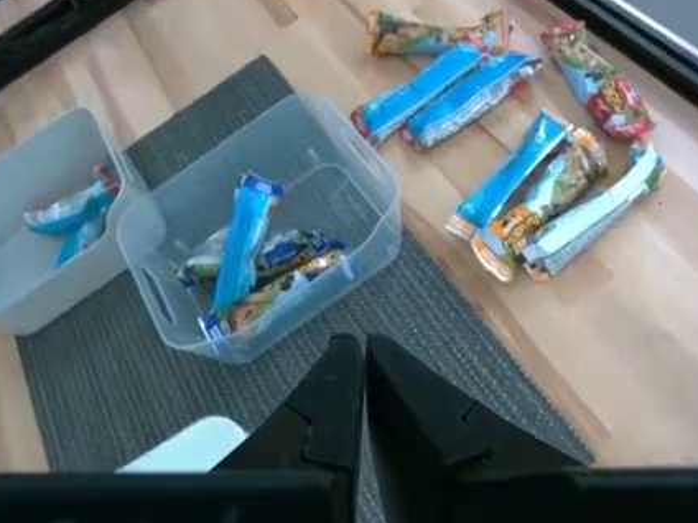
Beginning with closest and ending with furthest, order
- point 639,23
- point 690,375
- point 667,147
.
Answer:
point 690,375 < point 667,147 < point 639,23

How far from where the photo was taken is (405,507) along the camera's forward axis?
3.07 inches

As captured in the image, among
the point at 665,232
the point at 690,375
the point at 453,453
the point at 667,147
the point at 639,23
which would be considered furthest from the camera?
the point at 639,23

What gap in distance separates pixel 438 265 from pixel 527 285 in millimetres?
67

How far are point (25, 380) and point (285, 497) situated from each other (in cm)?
53.1

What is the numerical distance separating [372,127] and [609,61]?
20.6 cm

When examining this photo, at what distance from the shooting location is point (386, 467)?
89 millimetres

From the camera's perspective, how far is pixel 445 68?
47.2 centimetres

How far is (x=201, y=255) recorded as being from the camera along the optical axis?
446 millimetres

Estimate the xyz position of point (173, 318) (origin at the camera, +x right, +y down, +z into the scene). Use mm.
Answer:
(-133, 43, 398)

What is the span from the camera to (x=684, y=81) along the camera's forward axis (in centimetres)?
42.7

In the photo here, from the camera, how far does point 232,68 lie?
0.576m

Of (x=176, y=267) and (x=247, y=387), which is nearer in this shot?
(x=247, y=387)

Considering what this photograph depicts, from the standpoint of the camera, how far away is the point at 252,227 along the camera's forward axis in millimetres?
422

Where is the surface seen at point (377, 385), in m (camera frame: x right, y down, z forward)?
(0.005, 0.021, 0.089)

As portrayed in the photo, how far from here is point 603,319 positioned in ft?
1.240

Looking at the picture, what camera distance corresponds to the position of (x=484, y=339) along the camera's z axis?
390 millimetres

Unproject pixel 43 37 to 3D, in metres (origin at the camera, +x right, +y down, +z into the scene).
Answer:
(-0.382, -0.281, 0.652)

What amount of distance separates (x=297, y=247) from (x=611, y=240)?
234 millimetres

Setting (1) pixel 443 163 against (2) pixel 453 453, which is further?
(1) pixel 443 163

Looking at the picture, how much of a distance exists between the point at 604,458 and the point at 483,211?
7.30 inches

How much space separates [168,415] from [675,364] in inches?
14.47
